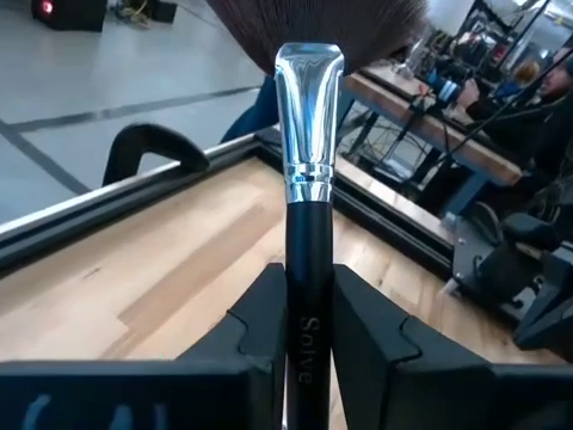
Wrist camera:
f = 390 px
> what is distance of the point at <154, 57> to the camera
Report lengths in m. Leave out the unit.
3.013
> how much farther is the point at <88, 160> compared to the point at <116, 153>
Report lengths in m. Leave out the unit.
1.273
> Not the pixel distance, the real one: how far is the point at <188, 145> from the point at <128, 250>, in m? Leave out the unit.
0.138
> Checking: how far is the point at <116, 153> from the point at <154, 57>, in m? Leave out the unit.
2.989
> whats closer to the camera the point at <128, 250> or the point at <85, 152>
point at <128, 250>
> Report the depth value at the point at <468, 212>. Report lengths in m. Leave out the unit.
0.653
